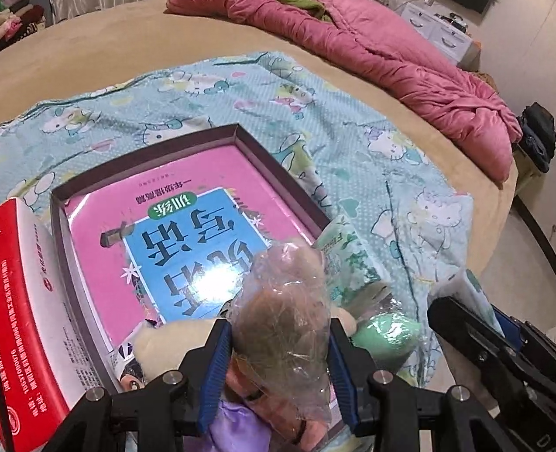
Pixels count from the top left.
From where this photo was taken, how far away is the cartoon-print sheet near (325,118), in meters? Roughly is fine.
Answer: The cartoon-print sheet near (325,118) sits about 0.38 m away.
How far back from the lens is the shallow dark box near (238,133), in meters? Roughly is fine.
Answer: 0.31 m, roughly.
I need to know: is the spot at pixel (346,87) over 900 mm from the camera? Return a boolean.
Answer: False
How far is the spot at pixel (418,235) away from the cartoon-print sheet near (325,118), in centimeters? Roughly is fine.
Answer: Roughly 22 cm in a straight line.
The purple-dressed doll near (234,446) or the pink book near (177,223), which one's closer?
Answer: That's the purple-dressed doll.
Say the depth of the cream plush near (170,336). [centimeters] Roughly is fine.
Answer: Estimated at 13 cm.
